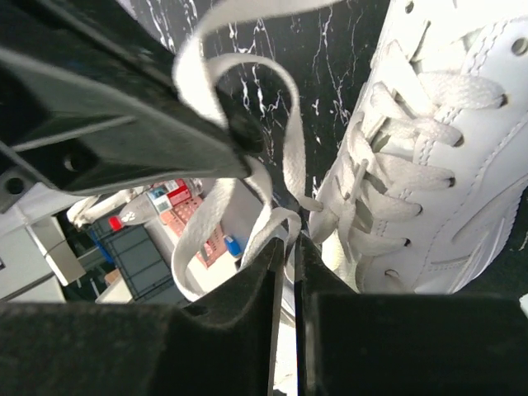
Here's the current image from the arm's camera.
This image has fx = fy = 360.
Query: How far sideways must you move the gripper to be aligned with the shoe at pixel (499, 70)? Reply in plain English.
Result: Measured sideways from the fingers, the position of the shoe at pixel (499, 70) is 2.2 inches to the right.
